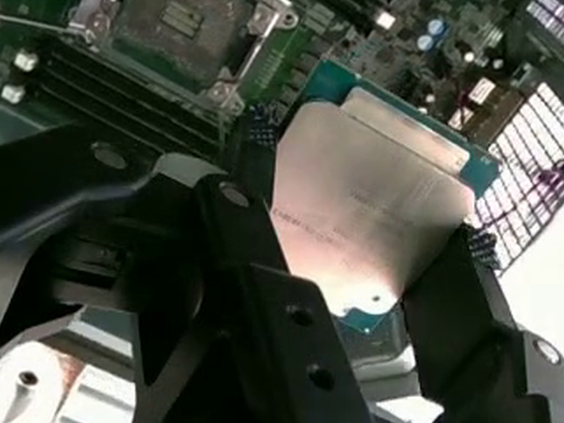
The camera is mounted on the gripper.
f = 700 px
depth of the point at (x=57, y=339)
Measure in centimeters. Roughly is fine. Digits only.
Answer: 28
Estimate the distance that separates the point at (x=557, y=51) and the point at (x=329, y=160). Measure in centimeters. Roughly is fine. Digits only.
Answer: 19
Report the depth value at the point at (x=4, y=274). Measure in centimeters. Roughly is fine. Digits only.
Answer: 9
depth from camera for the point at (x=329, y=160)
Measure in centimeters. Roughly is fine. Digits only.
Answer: 14
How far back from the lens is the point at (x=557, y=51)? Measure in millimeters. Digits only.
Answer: 292
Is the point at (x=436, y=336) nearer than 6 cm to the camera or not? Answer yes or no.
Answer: No.
